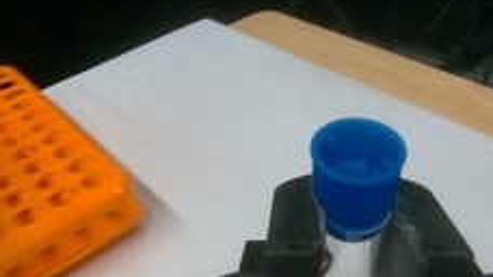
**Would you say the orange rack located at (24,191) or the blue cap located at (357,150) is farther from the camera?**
The orange rack.

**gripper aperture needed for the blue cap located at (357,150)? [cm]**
Roughly 1.2 centimeters.

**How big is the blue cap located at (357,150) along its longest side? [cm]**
Roughly 1.9 centimeters.

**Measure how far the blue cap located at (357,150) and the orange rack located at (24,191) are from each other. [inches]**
Roughly 11.3 inches.

